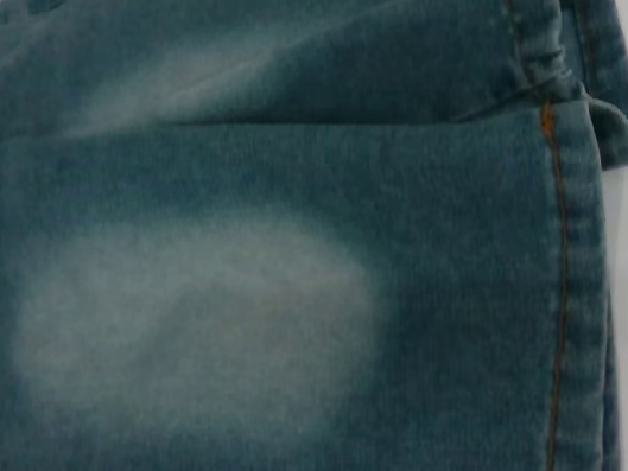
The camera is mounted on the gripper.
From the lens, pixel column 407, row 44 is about 0.271m away.
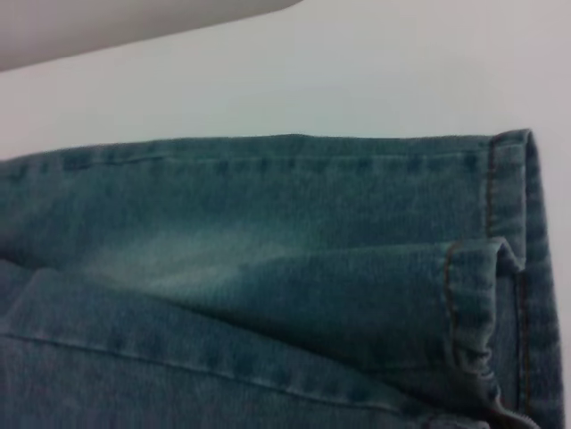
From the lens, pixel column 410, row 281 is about 0.216m away.
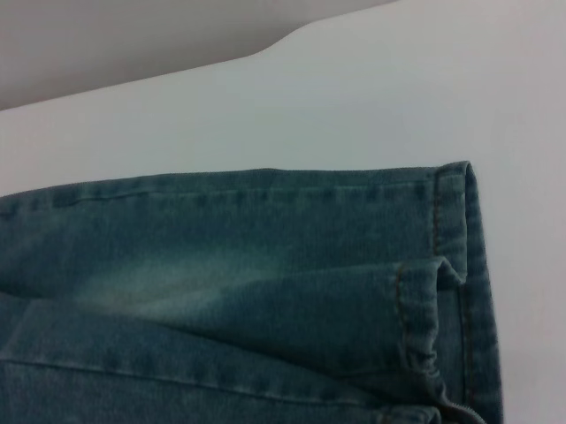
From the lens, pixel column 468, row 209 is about 0.295m away.
